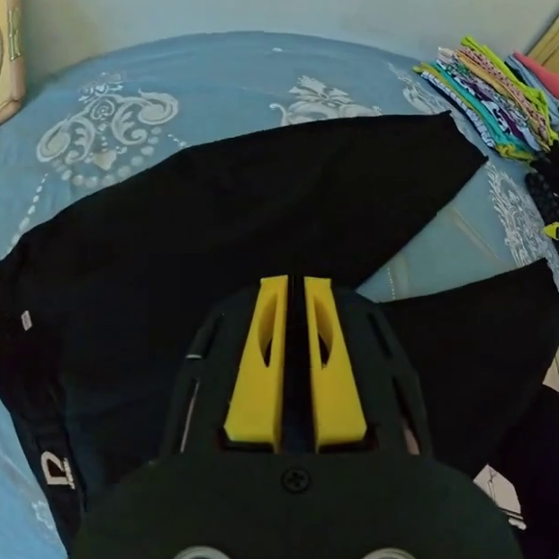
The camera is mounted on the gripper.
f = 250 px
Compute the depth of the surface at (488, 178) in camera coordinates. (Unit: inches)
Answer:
approximately 19.7 inches
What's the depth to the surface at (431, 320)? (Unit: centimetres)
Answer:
approximately 29.9 centimetres
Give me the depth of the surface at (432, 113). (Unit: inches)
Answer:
approximately 22.2 inches
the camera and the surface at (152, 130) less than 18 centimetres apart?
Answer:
no
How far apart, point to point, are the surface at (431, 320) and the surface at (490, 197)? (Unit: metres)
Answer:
approximately 0.438 metres
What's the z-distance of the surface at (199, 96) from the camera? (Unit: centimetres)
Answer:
approximately 39.4 centimetres
